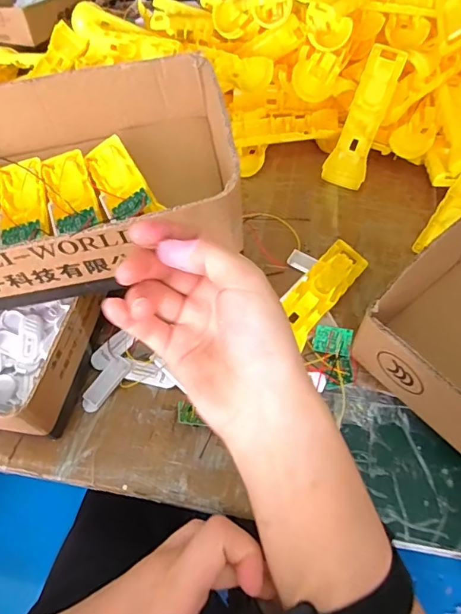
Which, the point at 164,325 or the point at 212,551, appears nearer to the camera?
the point at 212,551

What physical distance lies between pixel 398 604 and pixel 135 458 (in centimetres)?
26.0

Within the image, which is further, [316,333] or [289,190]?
[289,190]

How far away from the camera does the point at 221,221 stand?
34.7cm

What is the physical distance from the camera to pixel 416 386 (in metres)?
0.40

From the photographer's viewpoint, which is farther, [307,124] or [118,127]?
[307,124]

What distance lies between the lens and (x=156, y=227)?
0.25m

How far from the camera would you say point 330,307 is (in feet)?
1.57

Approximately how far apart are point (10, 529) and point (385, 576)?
109.3cm

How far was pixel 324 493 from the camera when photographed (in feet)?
0.72

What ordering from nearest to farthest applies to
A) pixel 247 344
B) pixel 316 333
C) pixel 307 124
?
pixel 247 344 < pixel 316 333 < pixel 307 124

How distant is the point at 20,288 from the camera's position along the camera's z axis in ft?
1.27

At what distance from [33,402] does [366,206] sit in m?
0.44

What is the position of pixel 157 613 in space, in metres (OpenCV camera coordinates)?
(-0.034, 0.144, 0.223)

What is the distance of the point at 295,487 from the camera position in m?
0.22

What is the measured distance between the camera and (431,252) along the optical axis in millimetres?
439

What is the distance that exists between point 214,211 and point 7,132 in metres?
0.30

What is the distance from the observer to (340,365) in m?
0.44

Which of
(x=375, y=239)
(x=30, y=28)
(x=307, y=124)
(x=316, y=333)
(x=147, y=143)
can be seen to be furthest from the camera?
(x=30, y=28)

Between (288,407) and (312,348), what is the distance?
0.24 metres

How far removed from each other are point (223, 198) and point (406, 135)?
384mm

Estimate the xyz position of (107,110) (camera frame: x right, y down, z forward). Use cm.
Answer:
(-12.8, -20.5, 49.4)

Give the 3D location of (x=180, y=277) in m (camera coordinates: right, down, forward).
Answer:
(-0.028, -0.017, 0.264)
